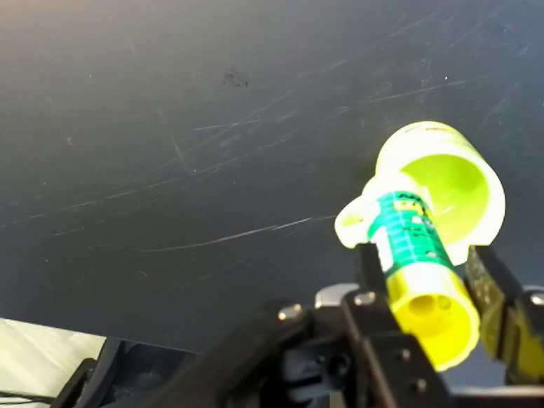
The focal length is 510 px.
**Question:** Depth to the glue stick near (411, 236), please. Measure in centimeters. Return JSON.
**Answer:** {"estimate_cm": 17.7}

**Question:** Identify whichever of the spot at pixel (533, 179) and the spot at pixel (170, 343) lies farther from the camera. Return JSON.
**Answer:** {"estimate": "spot at pixel (170, 343)"}

**Question:** How far off is the spot at pixel (334, 163) from the cup near (475, 190), in centimeters? Return JSON.
**Answer:** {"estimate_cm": 11.8}

**Question:** I need the actual distance from the glue stick near (411, 236) to the spot at pixel (358, 321), not the on-screen one. Measure in centimeters. Return JSON.
**Answer:** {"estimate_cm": 7.0}

**Question:** In this picture, how far from the camera is the cup near (475, 190), in centimeters? Return JSON.
**Answer:** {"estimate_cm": 39.2}

**Question:** Judging from the image, how far is the spot at pixel (208, 135) from the spot at pixel (533, 179), in centimeters? Return JSON.
**Answer:** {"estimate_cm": 27.6}

